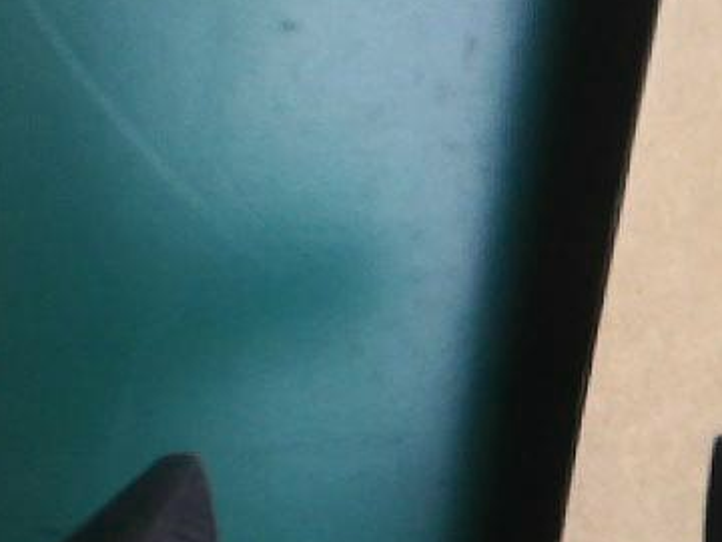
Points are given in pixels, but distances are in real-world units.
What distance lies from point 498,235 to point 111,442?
3.23 inches

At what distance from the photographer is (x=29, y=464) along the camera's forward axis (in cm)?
18.2

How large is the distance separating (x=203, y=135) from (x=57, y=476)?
0.066 meters

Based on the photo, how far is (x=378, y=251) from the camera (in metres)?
0.190

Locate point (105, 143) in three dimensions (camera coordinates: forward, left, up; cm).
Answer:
(17.6, 4.4, 2.2)

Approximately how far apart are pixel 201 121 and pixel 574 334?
86 millimetres

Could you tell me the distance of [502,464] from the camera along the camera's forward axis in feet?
0.672

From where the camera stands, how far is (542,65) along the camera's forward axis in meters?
0.192

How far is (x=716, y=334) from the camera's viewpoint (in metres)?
0.213

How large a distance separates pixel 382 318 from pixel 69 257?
58 millimetres

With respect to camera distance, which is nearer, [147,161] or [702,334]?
[147,161]

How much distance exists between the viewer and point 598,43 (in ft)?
0.637

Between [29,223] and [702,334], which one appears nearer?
[29,223]

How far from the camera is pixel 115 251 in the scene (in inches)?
7.04

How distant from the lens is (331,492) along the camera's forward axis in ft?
0.644

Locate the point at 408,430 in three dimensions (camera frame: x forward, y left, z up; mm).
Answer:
(198, -9, -32)

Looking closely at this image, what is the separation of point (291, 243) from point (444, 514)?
2.56 inches

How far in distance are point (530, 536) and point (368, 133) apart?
0.092 meters

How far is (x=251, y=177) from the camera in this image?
0.182m

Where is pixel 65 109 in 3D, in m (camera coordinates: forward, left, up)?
(0.173, 0.050, 0.027)
